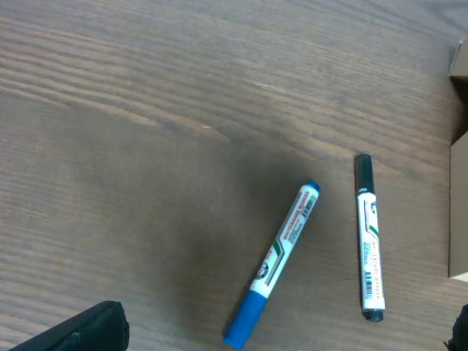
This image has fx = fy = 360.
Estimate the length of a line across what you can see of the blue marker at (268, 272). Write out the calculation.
Real size ≈ 13.7 cm
Edge pixels: (231, 346), (315, 183)
Apparent size = √((315 − 231)² + (346 − 183)²) = 183 px
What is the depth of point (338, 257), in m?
0.285
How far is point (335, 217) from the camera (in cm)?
29.9
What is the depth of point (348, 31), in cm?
39.3
